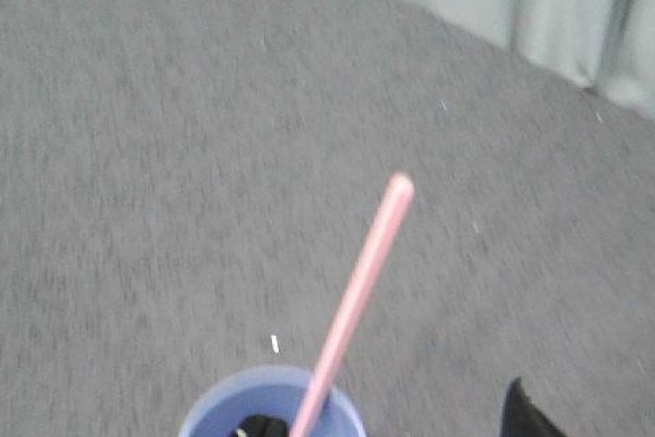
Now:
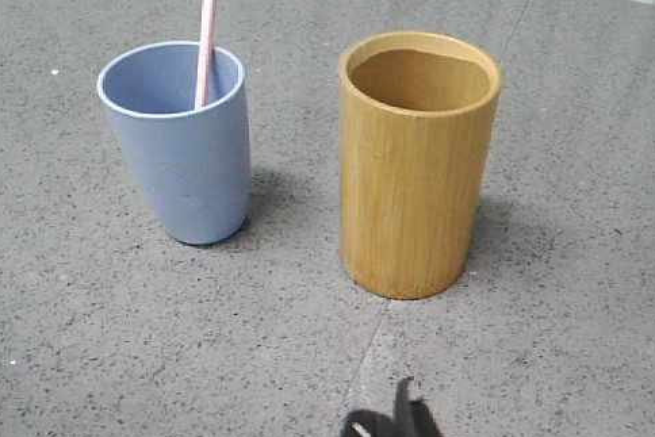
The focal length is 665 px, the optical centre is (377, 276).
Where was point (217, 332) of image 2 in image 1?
out of view
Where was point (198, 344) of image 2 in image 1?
out of view
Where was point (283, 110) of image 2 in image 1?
[405, 338]
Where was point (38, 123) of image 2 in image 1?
[114, 298]
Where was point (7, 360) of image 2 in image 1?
out of view
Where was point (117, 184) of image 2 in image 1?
hidden
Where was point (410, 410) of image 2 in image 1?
on the gripper
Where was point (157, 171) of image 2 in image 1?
out of view
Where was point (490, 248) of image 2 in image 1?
out of view
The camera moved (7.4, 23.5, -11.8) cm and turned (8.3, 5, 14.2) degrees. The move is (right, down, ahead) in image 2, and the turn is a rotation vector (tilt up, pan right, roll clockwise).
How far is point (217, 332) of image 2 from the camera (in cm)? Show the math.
In image 1: out of view, so can't triangulate
Estimated depth ≈ 38.4 cm
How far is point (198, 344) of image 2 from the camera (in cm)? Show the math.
In image 1: out of view, so can't triangulate
Estimated depth ≈ 37.7 cm
